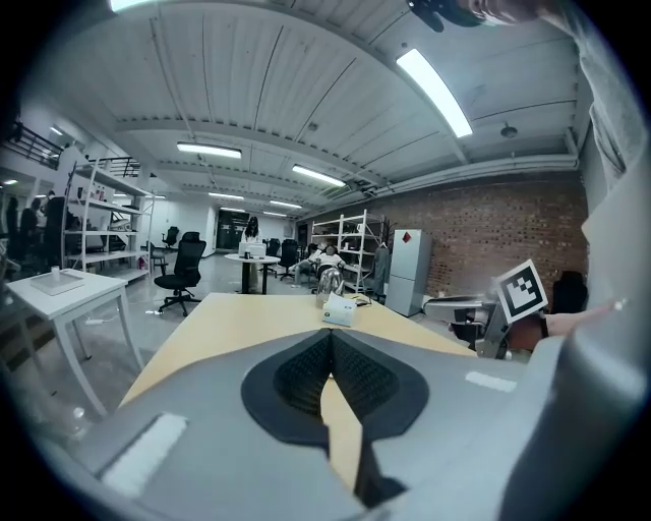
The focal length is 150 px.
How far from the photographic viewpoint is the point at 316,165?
3104mm

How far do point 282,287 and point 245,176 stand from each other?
3.067 m

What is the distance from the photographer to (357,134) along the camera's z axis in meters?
2.008

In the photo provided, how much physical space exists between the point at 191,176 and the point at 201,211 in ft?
4.205

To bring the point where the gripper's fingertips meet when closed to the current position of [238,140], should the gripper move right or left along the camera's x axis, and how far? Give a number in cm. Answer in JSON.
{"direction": "left", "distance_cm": 160.1}

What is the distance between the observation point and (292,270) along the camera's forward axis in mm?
3681

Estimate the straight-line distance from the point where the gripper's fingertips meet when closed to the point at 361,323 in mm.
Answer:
619

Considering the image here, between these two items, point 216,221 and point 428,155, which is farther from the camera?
point 216,221

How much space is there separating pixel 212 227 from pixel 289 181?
3208 mm

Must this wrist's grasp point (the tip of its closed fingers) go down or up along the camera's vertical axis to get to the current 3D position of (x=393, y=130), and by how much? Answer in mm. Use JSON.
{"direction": "up", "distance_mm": 1891}

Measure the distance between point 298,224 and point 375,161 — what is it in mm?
3571

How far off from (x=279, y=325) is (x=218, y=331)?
22.7 centimetres

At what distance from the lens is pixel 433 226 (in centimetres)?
253.4

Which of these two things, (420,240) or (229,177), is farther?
(229,177)

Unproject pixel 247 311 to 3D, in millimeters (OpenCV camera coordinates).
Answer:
(-352, 249, 621)

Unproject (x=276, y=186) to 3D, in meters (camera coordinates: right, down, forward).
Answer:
(-1.587, -2.197, 4.472)

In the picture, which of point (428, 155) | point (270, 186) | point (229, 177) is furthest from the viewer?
point (270, 186)

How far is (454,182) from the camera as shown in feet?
7.046

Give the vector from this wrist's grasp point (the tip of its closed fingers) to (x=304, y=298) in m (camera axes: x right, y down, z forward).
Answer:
(-0.140, 0.202, 0.789)

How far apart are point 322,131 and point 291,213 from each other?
3608 mm

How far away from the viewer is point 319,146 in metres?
2.406

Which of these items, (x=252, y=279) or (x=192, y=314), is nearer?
(x=192, y=314)

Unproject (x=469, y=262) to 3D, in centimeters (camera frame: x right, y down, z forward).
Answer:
(230.9, 9.3, 195.3)

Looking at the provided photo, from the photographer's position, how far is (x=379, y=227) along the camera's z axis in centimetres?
371.8

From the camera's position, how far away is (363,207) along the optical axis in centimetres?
425.7

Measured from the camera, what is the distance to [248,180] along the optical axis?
3709 mm

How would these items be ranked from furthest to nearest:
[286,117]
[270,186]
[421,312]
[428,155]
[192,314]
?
1. [270,186]
2. [421,312]
3. [428,155]
4. [286,117]
5. [192,314]
